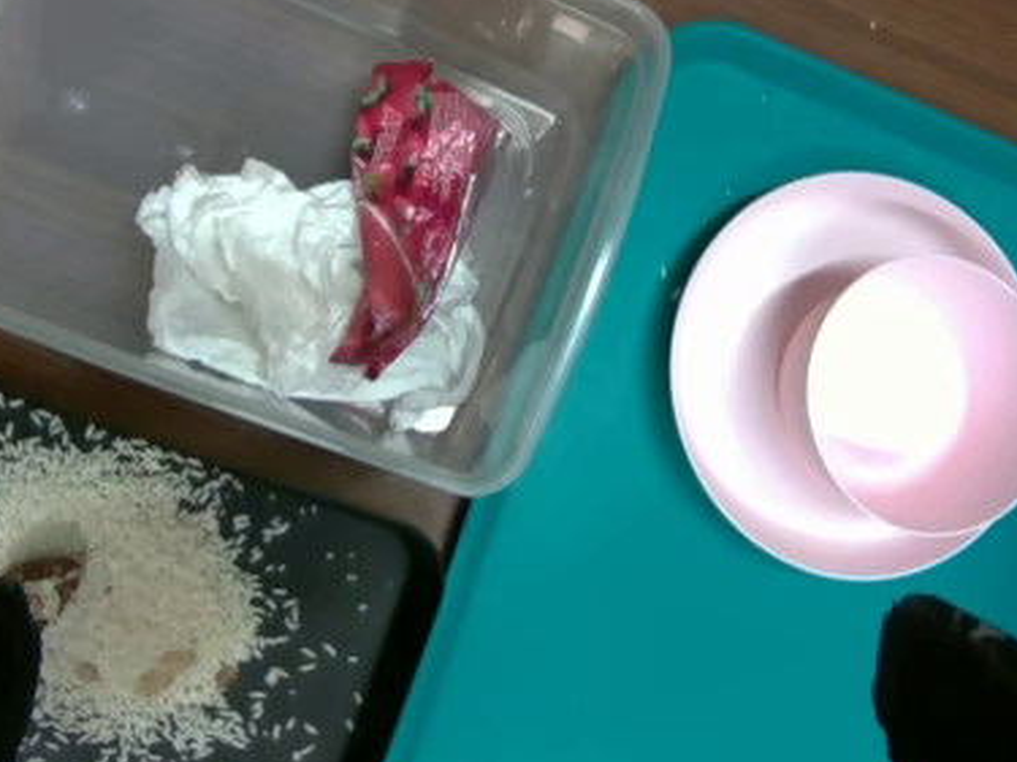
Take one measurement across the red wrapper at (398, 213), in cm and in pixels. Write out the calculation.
True size ≈ 12.1 cm
Opposite edges: (347, 362), (443, 83)
Size in the image = √((443 - 347)² + (362 - 83)²) = 295 px
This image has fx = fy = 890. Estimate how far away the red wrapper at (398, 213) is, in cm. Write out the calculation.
Distance = focal length · true size / size in the image = 890 · 12.1 / 295 = 36.5 cm
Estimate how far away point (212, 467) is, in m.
0.38
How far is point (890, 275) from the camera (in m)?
0.40
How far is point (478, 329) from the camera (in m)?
0.37
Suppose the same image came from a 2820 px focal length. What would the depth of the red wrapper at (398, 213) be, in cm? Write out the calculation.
Distance = focal length · true size / size in the image = 2820 · 12.1 / 295 = 115.7 cm
